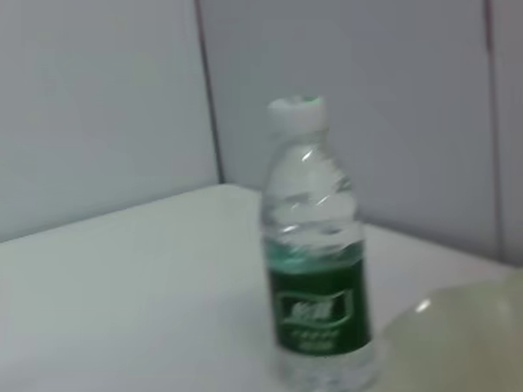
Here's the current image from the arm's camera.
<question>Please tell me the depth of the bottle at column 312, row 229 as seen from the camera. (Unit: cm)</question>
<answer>48.1cm</answer>
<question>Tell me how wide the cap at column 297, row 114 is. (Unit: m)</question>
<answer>0.029m</answer>
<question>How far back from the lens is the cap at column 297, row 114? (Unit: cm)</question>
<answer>47.2cm</answer>
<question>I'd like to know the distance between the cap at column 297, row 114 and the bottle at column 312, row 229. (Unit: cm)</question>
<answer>6.6cm</answer>
